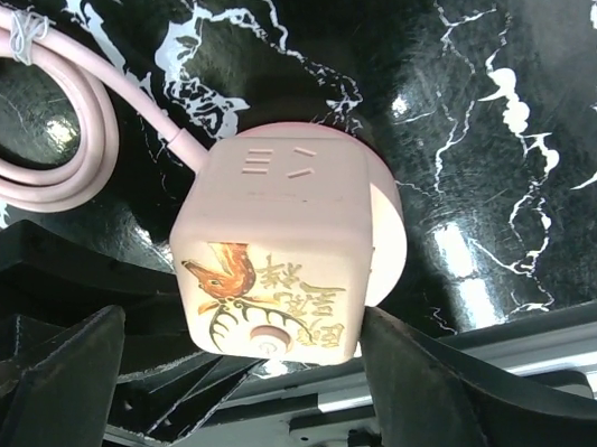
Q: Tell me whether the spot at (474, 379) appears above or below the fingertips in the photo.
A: below
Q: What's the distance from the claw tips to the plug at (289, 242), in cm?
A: 4.3cm
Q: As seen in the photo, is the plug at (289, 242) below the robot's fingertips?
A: no
